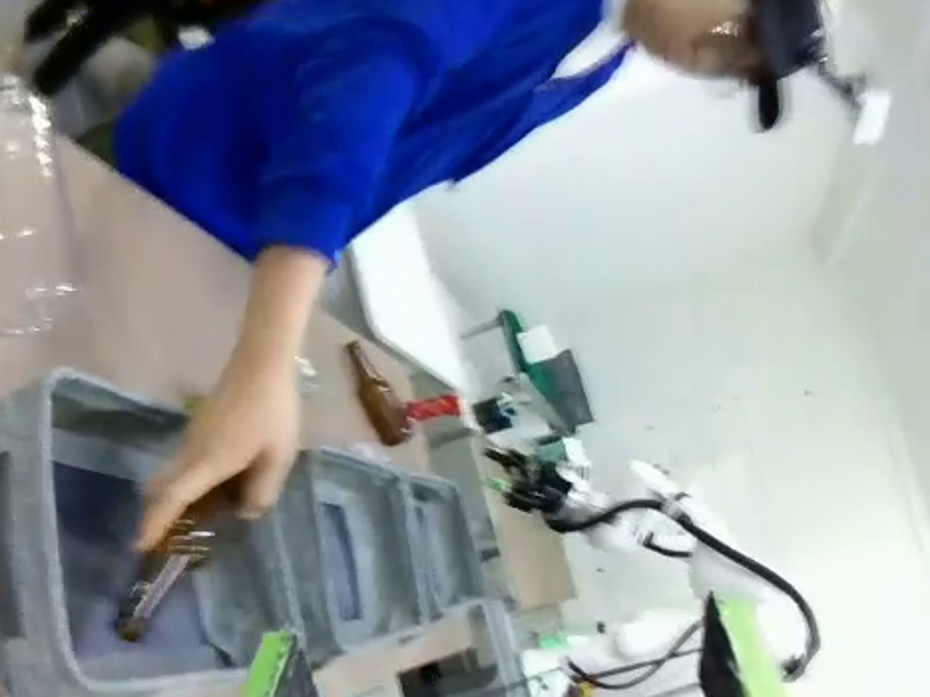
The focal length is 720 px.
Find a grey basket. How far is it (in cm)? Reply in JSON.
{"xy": [76, 447], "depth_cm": 55.8}
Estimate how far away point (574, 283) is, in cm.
358.8
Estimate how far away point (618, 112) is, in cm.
247.6
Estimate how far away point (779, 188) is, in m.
2.87
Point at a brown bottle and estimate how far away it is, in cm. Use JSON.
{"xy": [385, 409], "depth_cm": 121.9}
